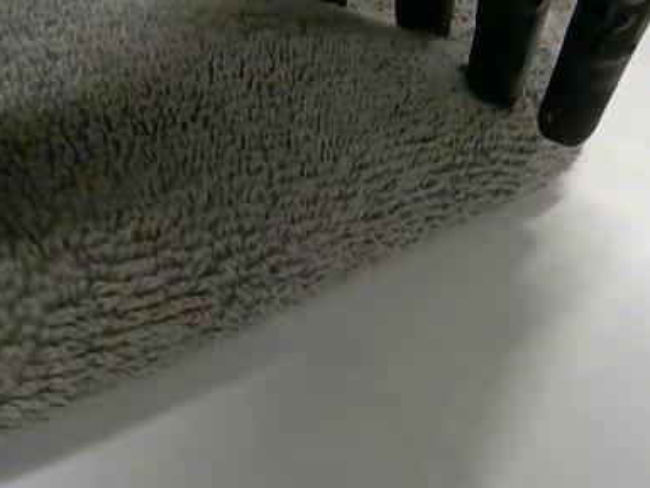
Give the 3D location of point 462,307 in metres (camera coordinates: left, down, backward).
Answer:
(-0.032, 0.015, -0.156)

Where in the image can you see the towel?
[192, 180]

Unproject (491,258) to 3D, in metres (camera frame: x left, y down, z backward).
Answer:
(-0.042, 0.004, -0.172)

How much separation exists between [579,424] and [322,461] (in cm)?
5.7

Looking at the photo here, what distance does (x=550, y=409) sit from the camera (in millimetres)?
138

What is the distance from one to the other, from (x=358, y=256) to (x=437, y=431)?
3.8 cm

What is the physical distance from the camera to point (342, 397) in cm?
12.7

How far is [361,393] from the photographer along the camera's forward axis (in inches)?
5.07

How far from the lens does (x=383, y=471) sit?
0.116 metres

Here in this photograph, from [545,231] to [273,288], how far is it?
0.110 meters

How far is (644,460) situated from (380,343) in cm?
5.8

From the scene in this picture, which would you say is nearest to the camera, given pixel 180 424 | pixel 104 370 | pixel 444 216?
pixel 104 370

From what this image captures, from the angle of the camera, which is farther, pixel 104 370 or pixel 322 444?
pixel 322 444

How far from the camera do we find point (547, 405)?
139mm

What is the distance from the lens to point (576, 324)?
16.3 centimetres

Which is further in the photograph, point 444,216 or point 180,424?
point 444,216

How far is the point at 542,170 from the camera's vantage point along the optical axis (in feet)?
0.693

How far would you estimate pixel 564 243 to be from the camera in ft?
0.623
